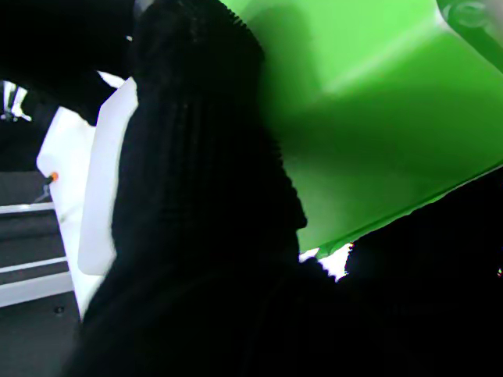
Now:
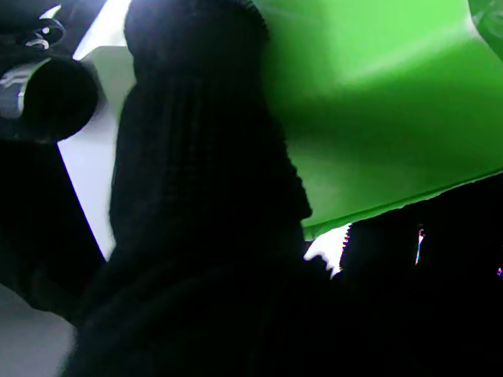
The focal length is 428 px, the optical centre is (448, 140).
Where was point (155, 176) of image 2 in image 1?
on the gripper
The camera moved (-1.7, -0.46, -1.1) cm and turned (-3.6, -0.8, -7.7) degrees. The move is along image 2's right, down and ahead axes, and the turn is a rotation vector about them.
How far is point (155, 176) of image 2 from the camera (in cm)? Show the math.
Same point in image 1: it moves with the camera, so can't triangulate
Estimated depth ≈ 5.8 cm
